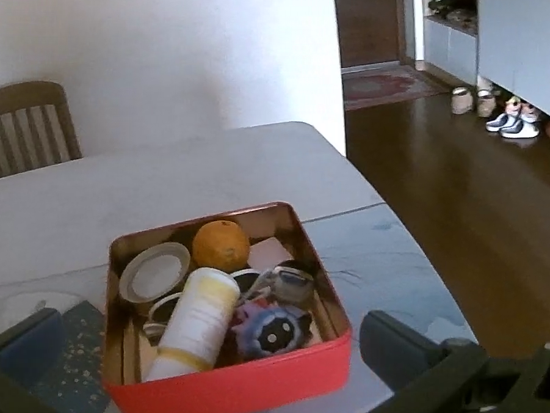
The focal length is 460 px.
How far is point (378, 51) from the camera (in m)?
2.910
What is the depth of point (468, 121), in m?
2.185
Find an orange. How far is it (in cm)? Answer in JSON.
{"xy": [222, 247], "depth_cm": 39.9}
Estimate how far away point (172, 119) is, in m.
1.398
